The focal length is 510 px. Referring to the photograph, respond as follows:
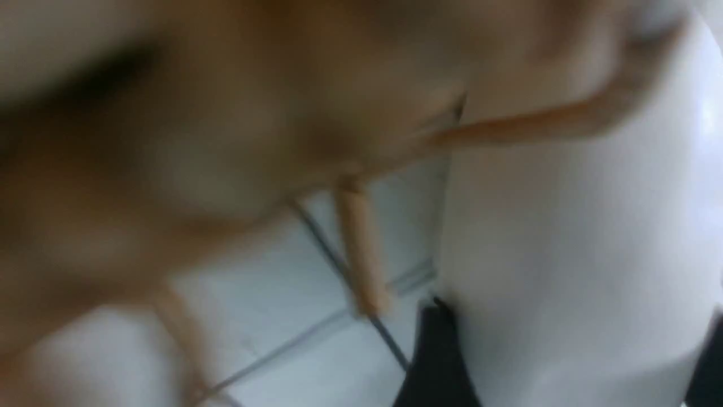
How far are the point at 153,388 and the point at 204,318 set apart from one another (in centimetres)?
2.6

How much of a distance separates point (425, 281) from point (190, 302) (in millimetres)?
63

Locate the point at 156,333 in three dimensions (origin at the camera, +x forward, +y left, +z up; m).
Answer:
(0.137, 0.055, -0.033)

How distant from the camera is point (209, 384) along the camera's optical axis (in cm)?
14.3

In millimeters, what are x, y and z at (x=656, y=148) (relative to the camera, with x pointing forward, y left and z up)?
(97, -55, 12)

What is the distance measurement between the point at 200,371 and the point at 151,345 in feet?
0.049

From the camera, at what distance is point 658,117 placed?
9.7cm

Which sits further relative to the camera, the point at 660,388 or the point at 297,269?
the point at 297,269

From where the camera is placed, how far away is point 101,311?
0.133 m

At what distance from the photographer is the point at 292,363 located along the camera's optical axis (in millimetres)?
143

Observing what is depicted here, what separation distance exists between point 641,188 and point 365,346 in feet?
0.267

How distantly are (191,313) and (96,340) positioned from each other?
0.086ft

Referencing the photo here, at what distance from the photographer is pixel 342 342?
0.467 ft

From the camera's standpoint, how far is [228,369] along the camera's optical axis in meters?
0.142

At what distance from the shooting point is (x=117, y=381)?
0.140 m

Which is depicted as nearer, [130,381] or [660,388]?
[660,388]

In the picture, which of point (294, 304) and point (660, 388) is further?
point (294, 304)

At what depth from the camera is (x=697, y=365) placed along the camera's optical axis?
10.8 centimetres

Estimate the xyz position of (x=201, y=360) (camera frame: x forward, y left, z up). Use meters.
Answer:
(0.140, 0.044, -0.041)

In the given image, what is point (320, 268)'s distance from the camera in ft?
0.442
